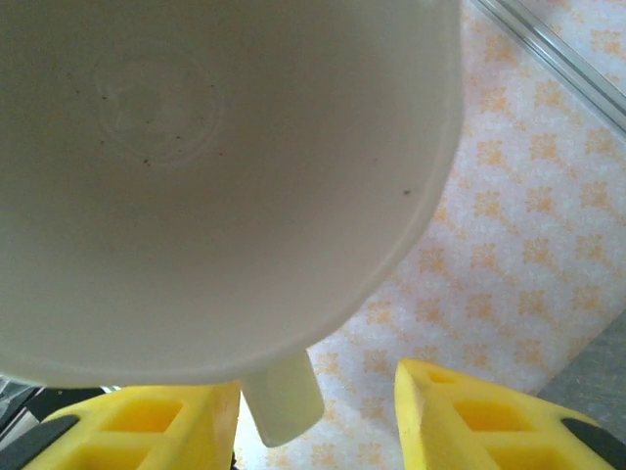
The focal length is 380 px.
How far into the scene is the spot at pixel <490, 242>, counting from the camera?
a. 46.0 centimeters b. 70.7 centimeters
b. 70.7 centimeters

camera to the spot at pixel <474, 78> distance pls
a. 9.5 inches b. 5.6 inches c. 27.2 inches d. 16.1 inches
c. 27.2 inches

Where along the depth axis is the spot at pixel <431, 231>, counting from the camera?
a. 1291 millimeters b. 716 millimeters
b. 716 millimeters

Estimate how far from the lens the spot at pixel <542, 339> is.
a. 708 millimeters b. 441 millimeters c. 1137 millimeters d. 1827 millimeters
a. 708 millimeters

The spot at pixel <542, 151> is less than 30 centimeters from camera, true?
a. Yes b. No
b. No

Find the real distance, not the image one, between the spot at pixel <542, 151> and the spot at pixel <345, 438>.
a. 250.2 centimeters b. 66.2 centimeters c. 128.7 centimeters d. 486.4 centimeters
b. 66.2 centimeters

